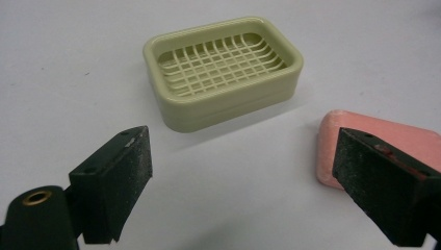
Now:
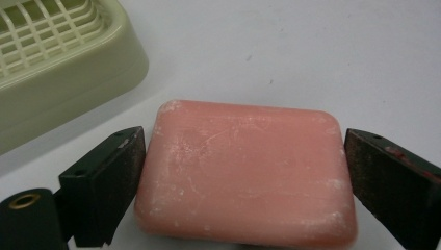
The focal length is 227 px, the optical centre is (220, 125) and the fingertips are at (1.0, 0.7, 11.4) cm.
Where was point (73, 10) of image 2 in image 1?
[252, 46]
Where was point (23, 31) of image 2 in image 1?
[225, 54]
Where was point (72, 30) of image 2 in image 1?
[255, 58]
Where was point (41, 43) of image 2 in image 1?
[238, 63]
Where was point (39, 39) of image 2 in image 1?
[236, 60]
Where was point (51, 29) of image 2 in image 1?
[242, 56]
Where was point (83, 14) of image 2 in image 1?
[259, 49]
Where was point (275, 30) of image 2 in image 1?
[378, 78]
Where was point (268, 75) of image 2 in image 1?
[376, 107]
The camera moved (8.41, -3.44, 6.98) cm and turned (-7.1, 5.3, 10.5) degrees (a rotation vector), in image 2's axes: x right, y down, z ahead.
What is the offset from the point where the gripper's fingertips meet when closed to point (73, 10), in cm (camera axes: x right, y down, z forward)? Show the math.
Same point in image 1: (252, 46)
Lens distortion: small
Without the rotation = (252, 46) rotated by (7.1, -5.3, -10.5) degrees = (214, 11)
Parallax in x = 214 - 73 = 141 px
Pixels from centre = 214 - 220 = -6 px
Depth = (focal length · move right - pixels from centre · move ahead) / parallax = (227 · 8.41 - (-6) · 6.98) / 141 = (1909.07 - (-41.88)) / 141 = 1950.95 / 141 = 13.8 cm
Right of the camera ≈ -9.1 cm
Down from the camera ≈ -7.0 cm
From the fingertips = (right, down, depth) - fingertips = (-9.1, -7.0, 13.8) - (1.0, 0.7, 11.4) = (-10.1, -7.7, 2.4) cm
If I closed now, would that point be between the fingertips? no
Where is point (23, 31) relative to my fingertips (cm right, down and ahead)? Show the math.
Same point in image 1: (225, 54)
Lens distortion: small
Without the rotation = (225, 54) rotated by (7.1, -5.3, -10.5) degrees = (187, 24)
Parallax in x = 187 - 23 = 164 px
Pixels from centre = 187 - 220 = -33 px
Depth = (focal length · move right - pixels from centre · move ahead) / parallax = (227 · 8.41 - (-33) · 6.98) / 164 = (1909.07 - (-230.34)) / 164 = 2139.41 / 164 = 13.0 cm
Right of the camera = (x - centre x) · depth / focal length = (23 - 220) · 13.0 / 227 = -11.3 cm
Down from the camera = (y - centre y) · depth / focal length = (31 - 125) · 13.0 / 227 = -5.4 cm
From the fingertips = (right, down, depth) - fingertips = (-11.3, -5.4, 13.0) - (1.0, 0.7, 11.4) = (-12.3, -6.1, 1.6) cm
If I closed now, would that point be between the fingertips? no
